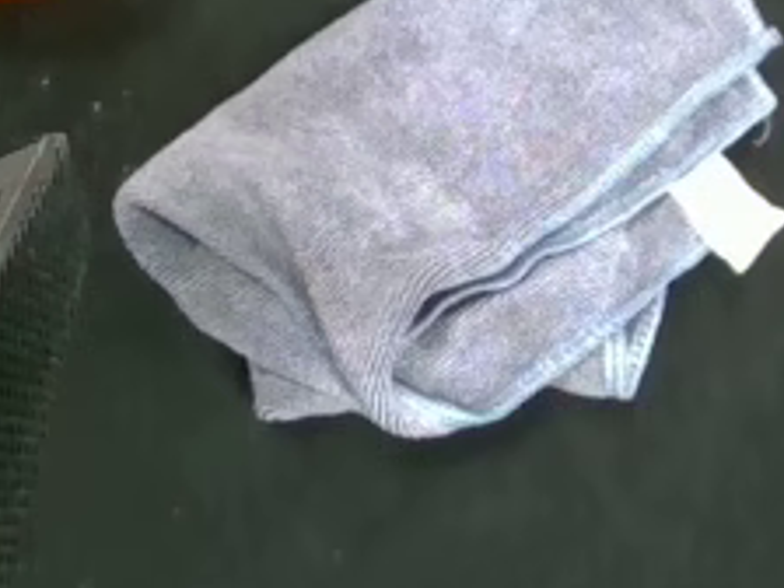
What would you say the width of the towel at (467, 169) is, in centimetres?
12.0 centimetres
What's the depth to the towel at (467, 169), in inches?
11.1 inches
